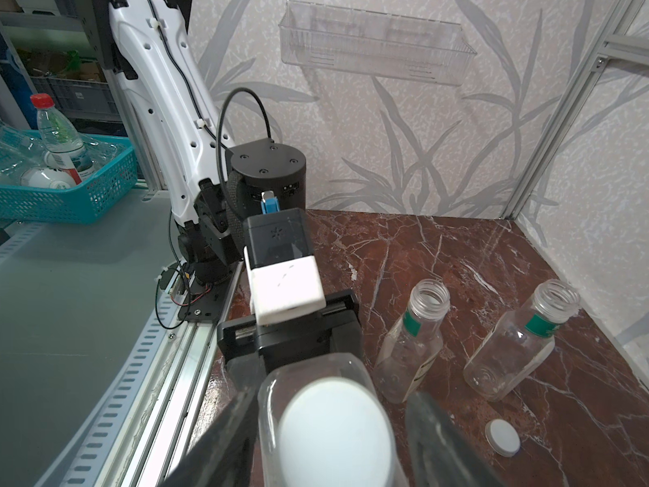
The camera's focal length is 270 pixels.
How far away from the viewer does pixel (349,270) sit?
59.2 centimetres
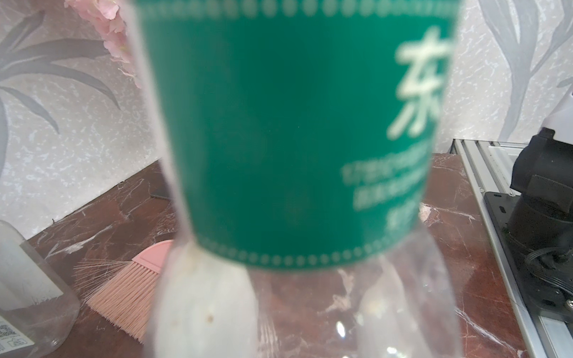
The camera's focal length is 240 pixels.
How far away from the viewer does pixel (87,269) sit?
37.5 centimetres
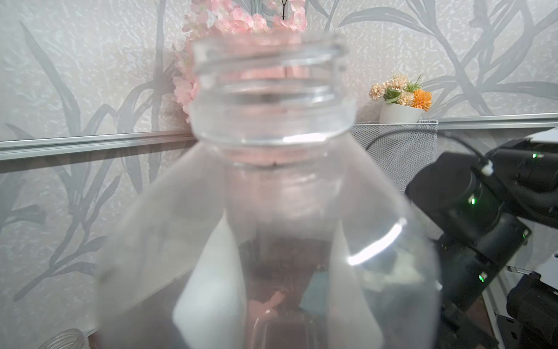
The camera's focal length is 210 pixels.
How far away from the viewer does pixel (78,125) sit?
44.8 centimetres
